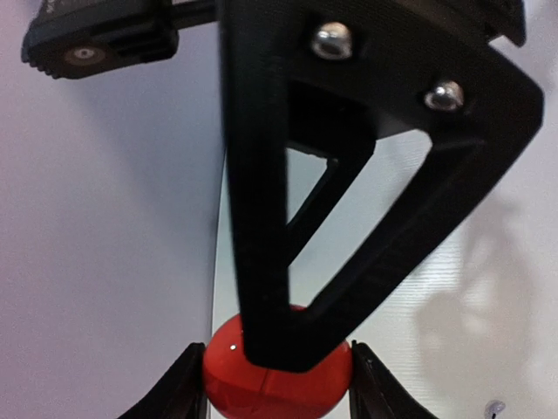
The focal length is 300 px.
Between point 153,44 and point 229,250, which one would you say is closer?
point 153,44

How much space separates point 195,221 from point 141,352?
22.0 cm

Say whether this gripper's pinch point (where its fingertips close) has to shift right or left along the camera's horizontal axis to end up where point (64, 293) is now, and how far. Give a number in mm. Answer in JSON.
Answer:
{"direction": "left", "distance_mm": 249}

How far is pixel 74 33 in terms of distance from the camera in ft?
0.200

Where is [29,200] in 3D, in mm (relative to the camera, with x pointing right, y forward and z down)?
(-282, 258, -6)

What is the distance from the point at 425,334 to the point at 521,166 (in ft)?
0.700

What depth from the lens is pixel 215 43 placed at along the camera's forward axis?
0.559 m

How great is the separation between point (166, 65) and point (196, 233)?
29.3cm

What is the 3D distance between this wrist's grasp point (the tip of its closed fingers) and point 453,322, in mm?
259

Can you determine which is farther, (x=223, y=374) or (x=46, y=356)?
(x=46, y=356)

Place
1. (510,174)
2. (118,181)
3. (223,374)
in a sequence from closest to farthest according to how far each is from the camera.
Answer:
(223,374) < (510,174) < (118,181)

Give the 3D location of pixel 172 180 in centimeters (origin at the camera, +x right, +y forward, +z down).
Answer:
(-16.0, 43.7, -3.9)

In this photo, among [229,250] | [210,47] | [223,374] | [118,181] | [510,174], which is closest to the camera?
[223,374]

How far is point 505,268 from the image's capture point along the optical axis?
239 millimetres

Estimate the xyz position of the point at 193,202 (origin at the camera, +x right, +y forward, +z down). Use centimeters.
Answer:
(-13.4, 46.7, -0.4)

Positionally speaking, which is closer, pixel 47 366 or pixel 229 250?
pixel 47 366

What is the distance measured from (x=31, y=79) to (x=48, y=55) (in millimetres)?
323

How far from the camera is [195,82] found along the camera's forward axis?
1.646 feet

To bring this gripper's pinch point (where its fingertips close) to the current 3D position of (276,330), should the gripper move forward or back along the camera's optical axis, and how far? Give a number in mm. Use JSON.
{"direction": "back", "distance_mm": 33}

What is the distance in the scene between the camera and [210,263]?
0.477m

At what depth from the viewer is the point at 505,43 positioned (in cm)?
26.9

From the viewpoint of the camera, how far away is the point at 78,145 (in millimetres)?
316

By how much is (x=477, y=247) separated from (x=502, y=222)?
0.040 metres

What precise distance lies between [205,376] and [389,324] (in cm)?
28.0

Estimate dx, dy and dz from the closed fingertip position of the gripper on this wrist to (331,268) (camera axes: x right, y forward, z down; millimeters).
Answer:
(68, 265, 25)

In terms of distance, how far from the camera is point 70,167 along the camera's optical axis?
0.305m

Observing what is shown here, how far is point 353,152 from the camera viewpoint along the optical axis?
0.120 m
